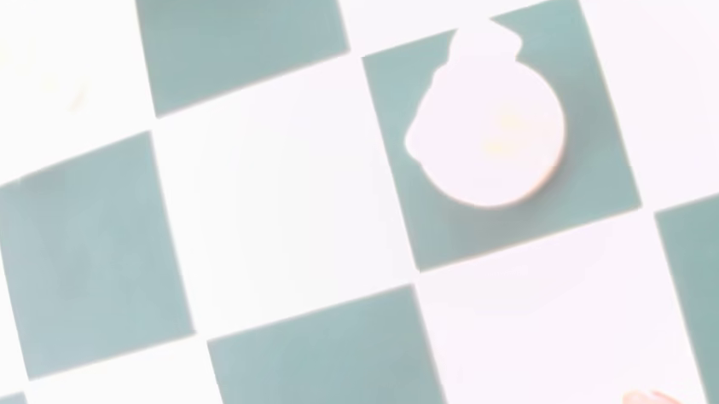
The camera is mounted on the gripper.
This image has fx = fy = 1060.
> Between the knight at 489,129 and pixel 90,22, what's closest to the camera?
knight at 489,129
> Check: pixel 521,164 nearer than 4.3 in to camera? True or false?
false
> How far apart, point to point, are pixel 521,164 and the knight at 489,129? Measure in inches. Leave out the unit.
0.4
